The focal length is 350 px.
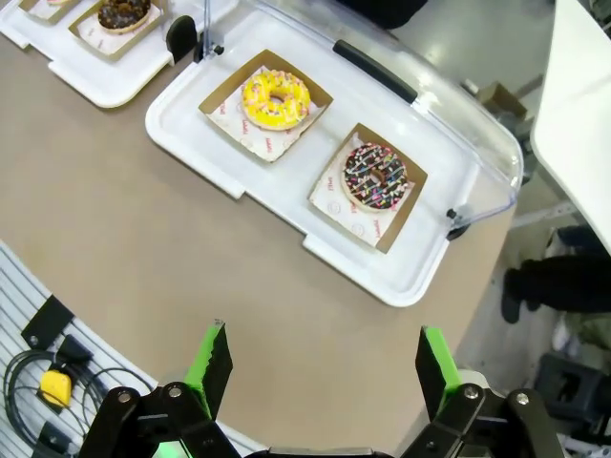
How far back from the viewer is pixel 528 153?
124.9cm

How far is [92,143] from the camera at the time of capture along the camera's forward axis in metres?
0.415

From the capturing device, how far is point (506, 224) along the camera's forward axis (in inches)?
21.94

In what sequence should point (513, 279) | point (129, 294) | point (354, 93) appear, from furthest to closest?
point (513, 279) → point (354, 93) → point (129, 294)

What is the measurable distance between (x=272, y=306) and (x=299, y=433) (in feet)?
0.603

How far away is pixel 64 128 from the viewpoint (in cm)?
40.7

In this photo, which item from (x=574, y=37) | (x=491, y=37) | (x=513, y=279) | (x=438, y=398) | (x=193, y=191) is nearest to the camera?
(x=438, y=398)

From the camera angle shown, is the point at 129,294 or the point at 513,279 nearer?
the point at 129,294

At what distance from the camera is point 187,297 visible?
420mm

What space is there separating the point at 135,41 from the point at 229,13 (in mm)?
152

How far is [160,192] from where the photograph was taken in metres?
0.430

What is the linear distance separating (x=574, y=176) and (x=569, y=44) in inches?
23.25

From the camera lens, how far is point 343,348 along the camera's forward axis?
45.6 centimetres

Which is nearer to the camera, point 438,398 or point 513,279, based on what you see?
point 438,398

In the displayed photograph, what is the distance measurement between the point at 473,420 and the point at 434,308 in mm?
440

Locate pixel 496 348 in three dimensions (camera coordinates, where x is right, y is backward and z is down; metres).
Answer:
(1.005, -1.577, 0.588)

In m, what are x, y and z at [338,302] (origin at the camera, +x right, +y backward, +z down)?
(0.043, -0.464, 0.089)

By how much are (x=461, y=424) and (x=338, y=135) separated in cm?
45.8

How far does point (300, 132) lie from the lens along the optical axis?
0.464 metres

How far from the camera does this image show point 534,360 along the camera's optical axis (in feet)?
5.388

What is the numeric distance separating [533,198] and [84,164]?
1.907m

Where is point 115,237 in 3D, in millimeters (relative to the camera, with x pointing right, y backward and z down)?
(-250, -408, 0)

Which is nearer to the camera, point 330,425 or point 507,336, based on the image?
point 330,425
